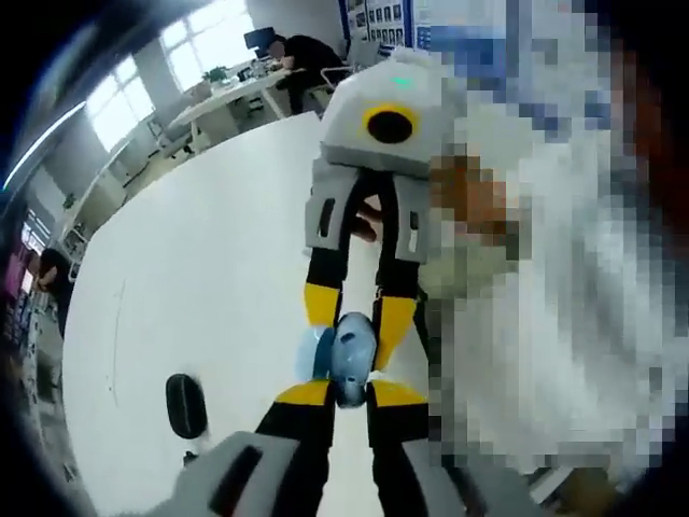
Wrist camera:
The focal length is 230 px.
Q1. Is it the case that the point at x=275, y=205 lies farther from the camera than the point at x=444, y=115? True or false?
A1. true

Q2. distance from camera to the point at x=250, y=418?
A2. 21.1 cm

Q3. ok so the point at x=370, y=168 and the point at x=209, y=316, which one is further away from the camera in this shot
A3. the point at x=209, y=316

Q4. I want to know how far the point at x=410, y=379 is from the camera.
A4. 22.3 cm

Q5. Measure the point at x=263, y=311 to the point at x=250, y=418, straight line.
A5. 14.0 cm

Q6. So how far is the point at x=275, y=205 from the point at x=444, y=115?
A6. 33.6 cm

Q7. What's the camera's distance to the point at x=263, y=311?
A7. 27.8 cm

